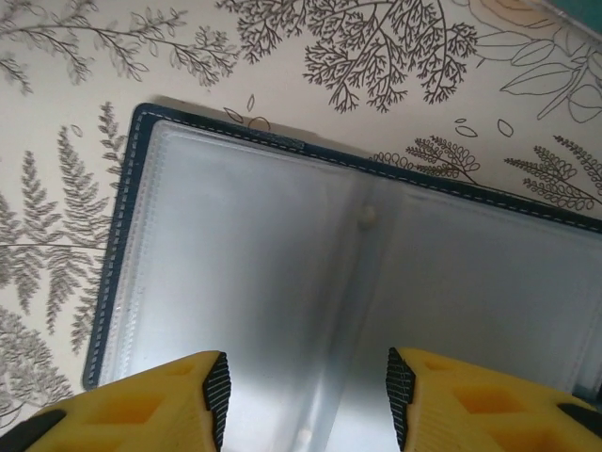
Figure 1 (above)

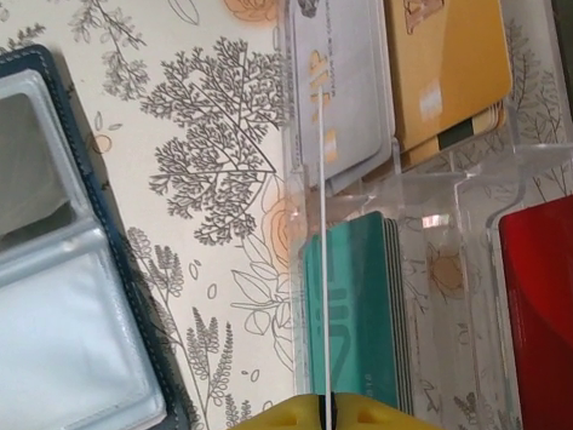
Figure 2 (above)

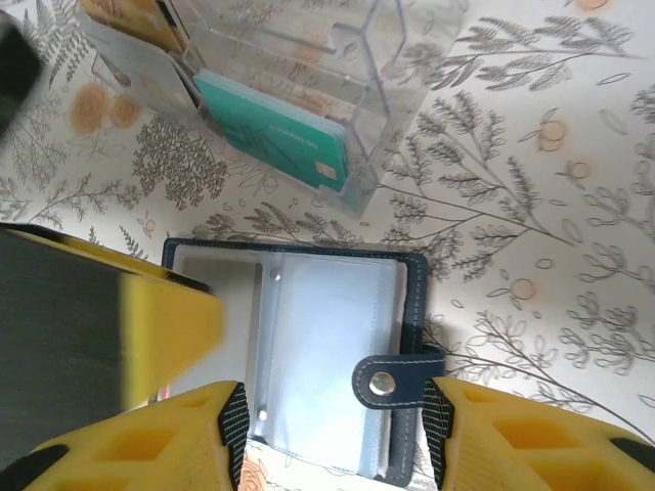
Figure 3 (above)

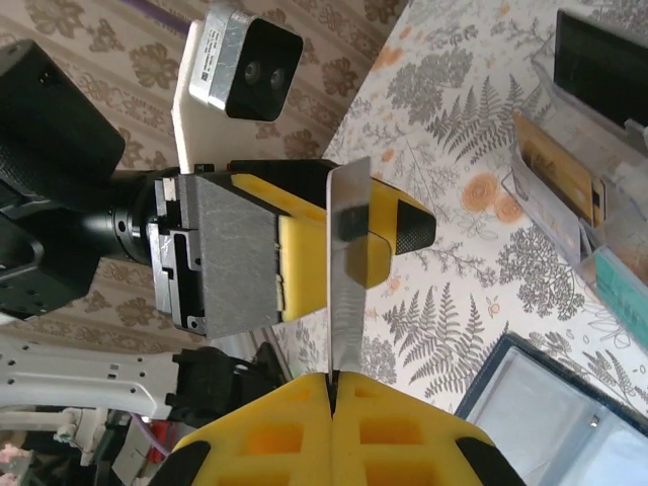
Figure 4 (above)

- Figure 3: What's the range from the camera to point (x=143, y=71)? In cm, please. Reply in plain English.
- From the lens, point (x=143, y=71) is about 22.2 cm away.
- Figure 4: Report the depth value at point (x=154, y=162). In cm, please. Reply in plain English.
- The picture puts point (x=154, y=162) at a depth of 65.2 cm.
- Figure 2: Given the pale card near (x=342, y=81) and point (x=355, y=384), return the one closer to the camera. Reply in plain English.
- In the comparison between the pale card near (x=342, y=81) and point (x=355, y=384), the closer to the camera is point (x=355, y=384).
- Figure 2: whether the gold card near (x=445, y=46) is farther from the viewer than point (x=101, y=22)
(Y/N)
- N
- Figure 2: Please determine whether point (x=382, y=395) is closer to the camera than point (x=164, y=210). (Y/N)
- Y
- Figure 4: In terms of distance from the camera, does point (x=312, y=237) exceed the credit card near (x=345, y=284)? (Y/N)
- Y
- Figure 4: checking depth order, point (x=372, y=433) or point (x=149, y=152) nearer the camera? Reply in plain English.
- Depth-wise, of point (x=372, y=433) and point (x=149, y=152), the nearer is point (x=372, y=433).
